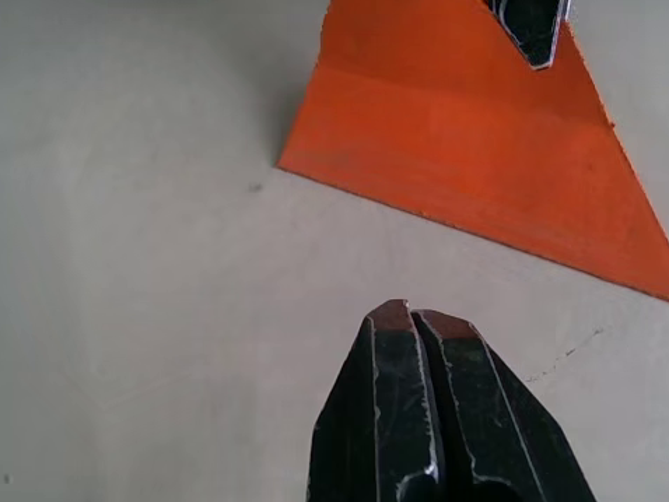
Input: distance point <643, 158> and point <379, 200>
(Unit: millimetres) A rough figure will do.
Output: Roughly 99 mm
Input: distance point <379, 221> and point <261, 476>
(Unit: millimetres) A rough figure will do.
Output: Roughly 89 mm
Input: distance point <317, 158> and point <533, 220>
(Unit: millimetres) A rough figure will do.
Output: Roughly 80 mm
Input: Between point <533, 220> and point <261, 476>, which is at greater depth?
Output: Point <533, 220>
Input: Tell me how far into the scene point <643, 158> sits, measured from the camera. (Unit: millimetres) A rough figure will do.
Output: Roughly 192 mm
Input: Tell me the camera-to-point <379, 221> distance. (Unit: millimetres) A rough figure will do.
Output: Roughly 189 mm
